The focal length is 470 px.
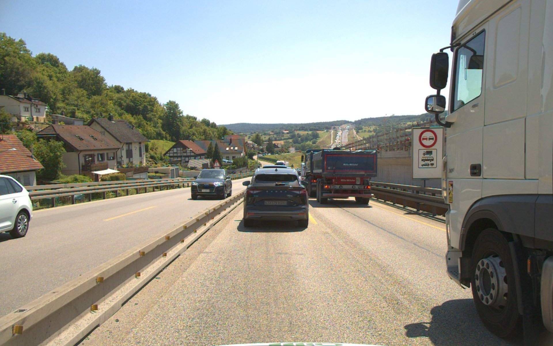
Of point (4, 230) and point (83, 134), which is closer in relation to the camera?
point (4, 230)

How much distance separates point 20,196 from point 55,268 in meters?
4.34

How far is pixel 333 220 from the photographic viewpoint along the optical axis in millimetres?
14873

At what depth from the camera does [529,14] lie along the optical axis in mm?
3912

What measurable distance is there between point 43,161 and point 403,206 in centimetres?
6062

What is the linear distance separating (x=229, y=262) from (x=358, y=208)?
12.5 metres

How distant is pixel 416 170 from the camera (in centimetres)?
1875

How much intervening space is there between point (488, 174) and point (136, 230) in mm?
9627

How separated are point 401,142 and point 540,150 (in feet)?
112

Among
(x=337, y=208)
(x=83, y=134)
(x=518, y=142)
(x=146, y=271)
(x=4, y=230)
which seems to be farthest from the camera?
(x=83, y=134)

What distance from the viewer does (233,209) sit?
18704 millimetres

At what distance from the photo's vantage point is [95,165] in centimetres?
7201

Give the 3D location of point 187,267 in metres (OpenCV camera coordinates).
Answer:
(-1.50, 1.49, 7.49)

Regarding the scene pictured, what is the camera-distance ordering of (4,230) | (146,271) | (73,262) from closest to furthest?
(146,271) → (73,262) → (4,230)

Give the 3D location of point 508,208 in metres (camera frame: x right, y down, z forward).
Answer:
(2.00, 0.32, 4.08)

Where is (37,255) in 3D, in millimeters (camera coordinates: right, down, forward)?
(-4423, 1467, 8446)

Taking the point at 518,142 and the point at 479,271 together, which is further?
the point at 479,271

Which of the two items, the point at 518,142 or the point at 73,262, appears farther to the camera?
the point at 73,262

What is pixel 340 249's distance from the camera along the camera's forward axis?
919cm

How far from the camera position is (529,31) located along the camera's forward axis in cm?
393

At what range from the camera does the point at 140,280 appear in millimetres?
5954

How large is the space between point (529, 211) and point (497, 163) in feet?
2.26

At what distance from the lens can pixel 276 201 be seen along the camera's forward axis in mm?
12078
